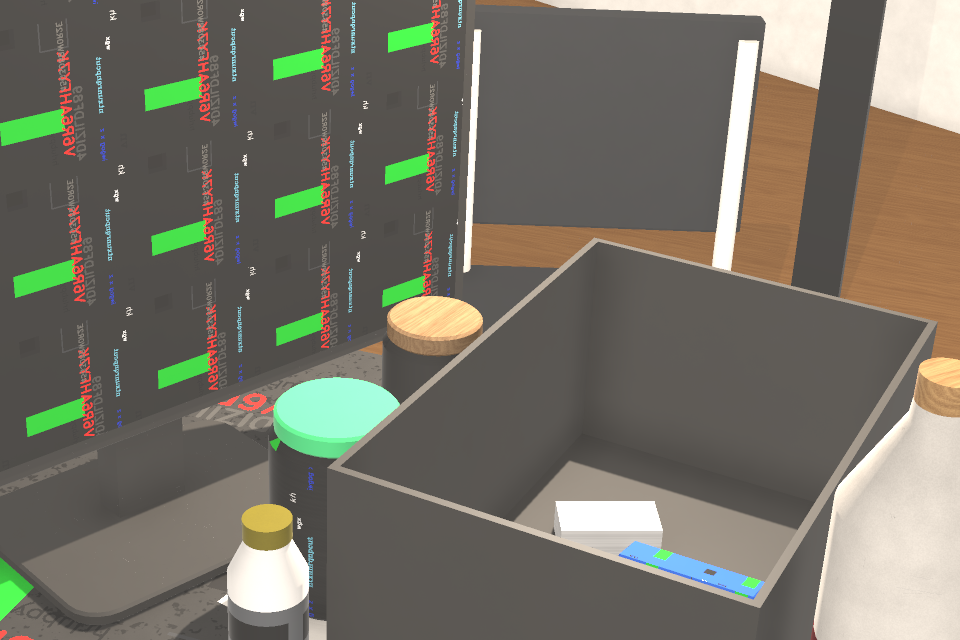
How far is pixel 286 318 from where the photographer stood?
1.22 m

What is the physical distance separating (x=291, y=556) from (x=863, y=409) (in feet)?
1.48

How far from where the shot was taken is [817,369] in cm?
122.4

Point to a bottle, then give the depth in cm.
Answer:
(268, 579), 99.6 cm

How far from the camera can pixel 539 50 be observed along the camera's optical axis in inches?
91.13

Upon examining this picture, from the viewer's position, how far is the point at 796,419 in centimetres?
124.8

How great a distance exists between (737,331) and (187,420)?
0.44 metres

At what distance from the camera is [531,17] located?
2.29 metres

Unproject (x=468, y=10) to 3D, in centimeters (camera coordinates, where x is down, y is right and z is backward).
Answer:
(-22.7, -0.8, -124.0)

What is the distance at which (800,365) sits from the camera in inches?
48.38

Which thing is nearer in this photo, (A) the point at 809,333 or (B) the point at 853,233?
(A) the point at 809,333

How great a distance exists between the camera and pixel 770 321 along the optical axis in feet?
4.02

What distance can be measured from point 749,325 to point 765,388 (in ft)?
0.17

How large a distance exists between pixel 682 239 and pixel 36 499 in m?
2.65

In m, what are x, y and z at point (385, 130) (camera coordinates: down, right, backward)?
(-0.137, -0.068, -1.225)

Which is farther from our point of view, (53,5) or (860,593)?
(53,5)

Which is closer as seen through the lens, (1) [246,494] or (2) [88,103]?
(2) [88,103]

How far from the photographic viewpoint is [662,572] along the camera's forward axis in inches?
35.11
